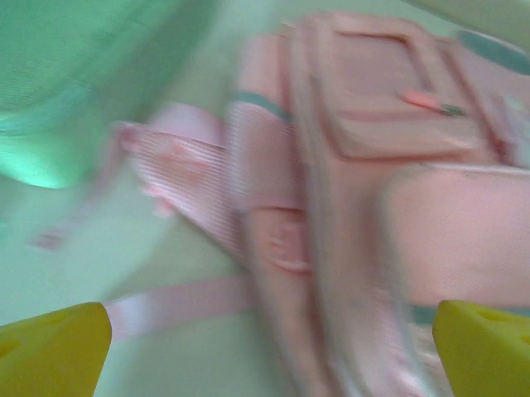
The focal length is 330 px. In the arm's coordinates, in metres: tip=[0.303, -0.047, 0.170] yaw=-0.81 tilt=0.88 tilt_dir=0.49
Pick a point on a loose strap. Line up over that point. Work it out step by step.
Loose strap: at (178, 302)
Going straight down, the gripper lands at: (205, 326)
Error right in the image ≈ -0.019 m
Error up in the image ≈ 0.016 m
Image right, in the arm's axes = (cos(yaw), sin(yaw)) = (cos(-0.81), sin(-0.81)) = (0.689, -0.724)
Image up, in the arm's axes = (-sin(yaw), cos(yaw)) = (0.724, 0.689)
Move = error right * image right + error up * image up = -0.019 * (0.689, -0.724) + 0.016 * (0.724, 0.689) = (-0.002, 0.025) m
Goal = tip + move = (0.303, -0.047) + (-0.002, 0.025) = (0.301, -0.022) m
Length of the move = sqrt((-0.002)^2 + 0.025^2) = 0.025 m
Lined up before moving (within 0.02 m)? 0.025 >= 0.02, so no
